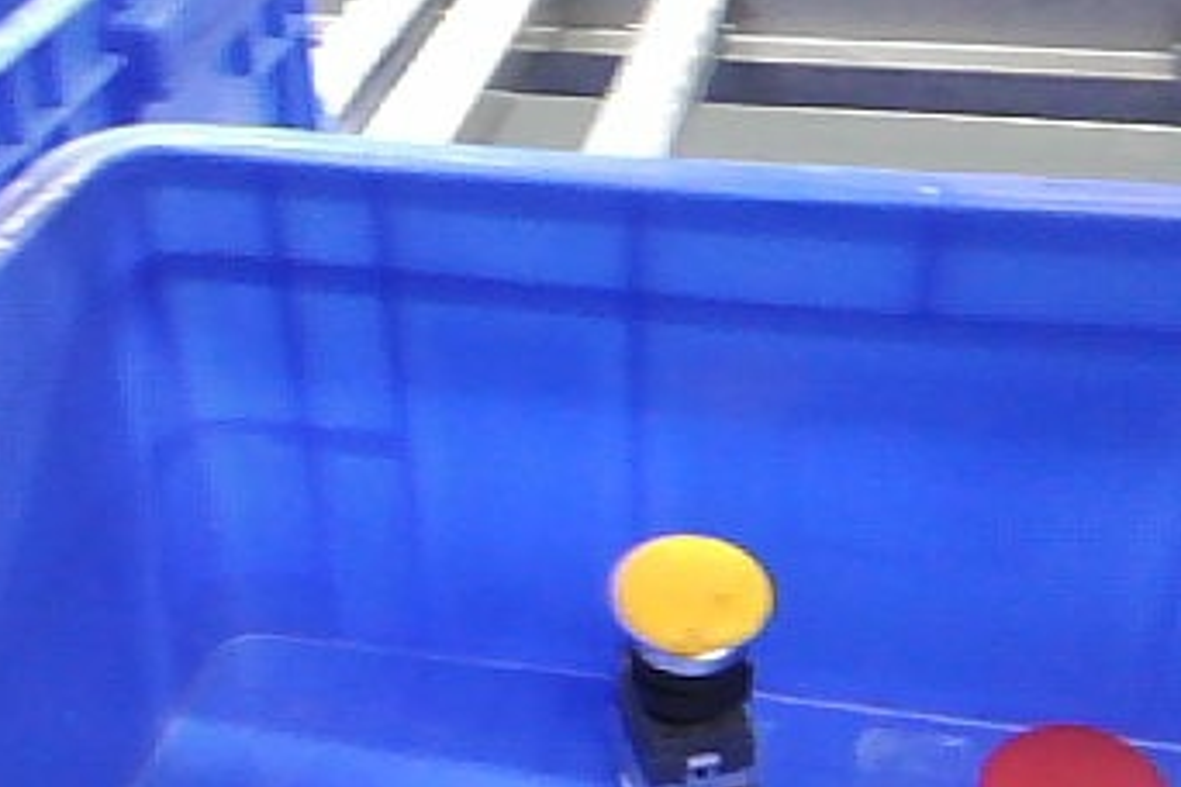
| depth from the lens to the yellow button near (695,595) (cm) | 40.9 |
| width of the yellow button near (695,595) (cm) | 3.8 |
